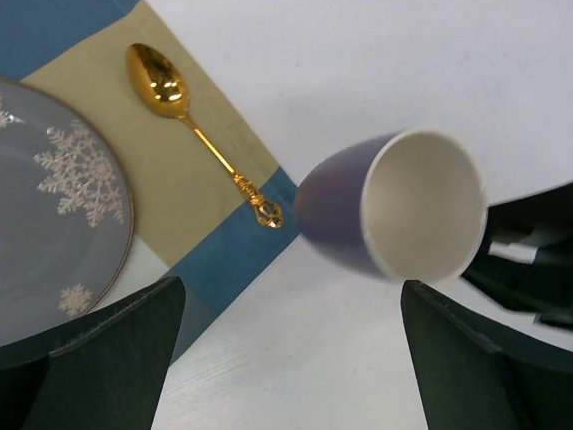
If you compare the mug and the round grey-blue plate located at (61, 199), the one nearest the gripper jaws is the mug.
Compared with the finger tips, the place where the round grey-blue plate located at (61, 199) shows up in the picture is higher.
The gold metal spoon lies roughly 26.8 centimeters from the fingertips.
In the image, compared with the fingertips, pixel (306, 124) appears higher.
